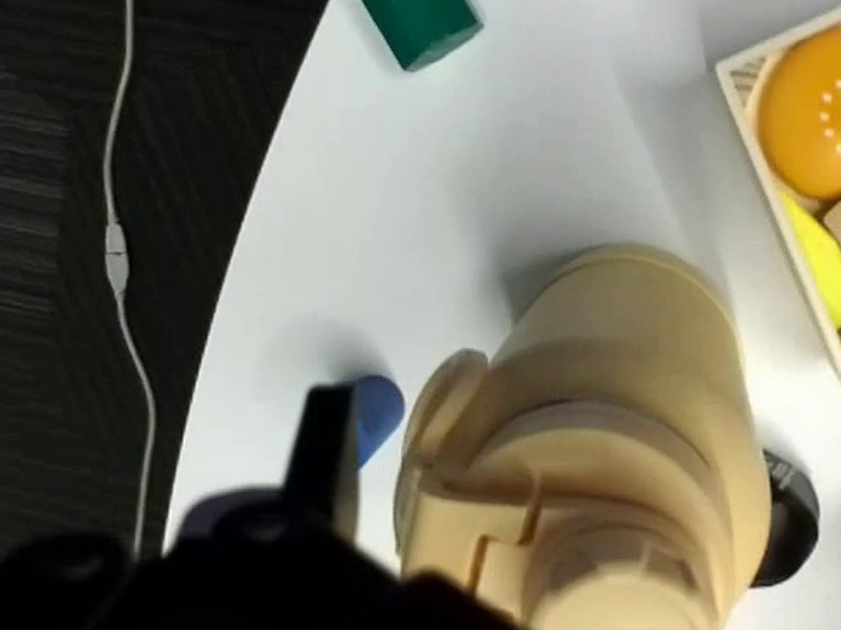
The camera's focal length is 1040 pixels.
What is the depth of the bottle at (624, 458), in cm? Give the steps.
Actual size ≈ 9.3 cm
Edges: (441, 365), (769, 532)
Apparent size = √((769 - 441)² + (532 - 365)²) = 368 px
Distance = focal length × actual size / apparent size = 1040 × 9.3 / 368 = 26.3 cm
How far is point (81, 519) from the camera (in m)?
1.574
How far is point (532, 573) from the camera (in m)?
0.221
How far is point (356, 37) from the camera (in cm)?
47.7
